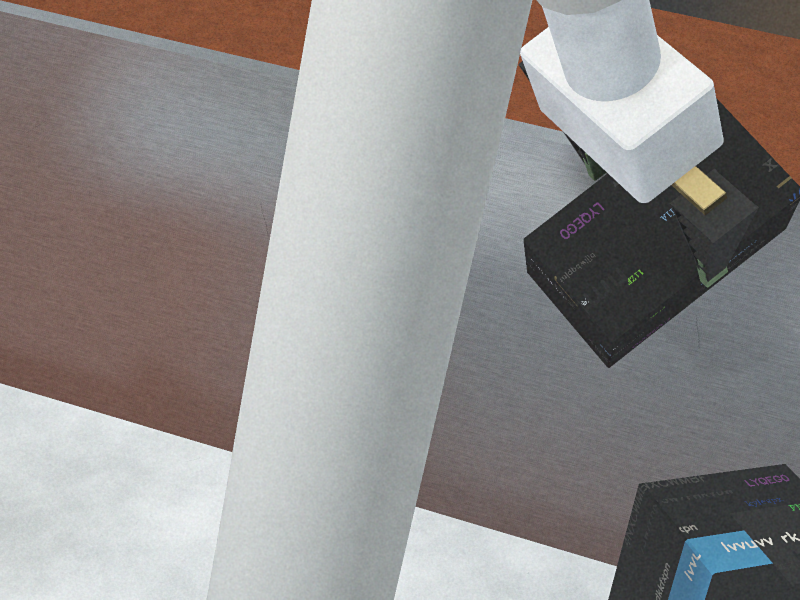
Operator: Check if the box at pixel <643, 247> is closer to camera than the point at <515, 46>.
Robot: no
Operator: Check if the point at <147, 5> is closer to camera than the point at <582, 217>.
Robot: no
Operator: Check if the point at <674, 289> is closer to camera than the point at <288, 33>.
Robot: yes
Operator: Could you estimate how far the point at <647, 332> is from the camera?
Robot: Maybe 79.3 cm.
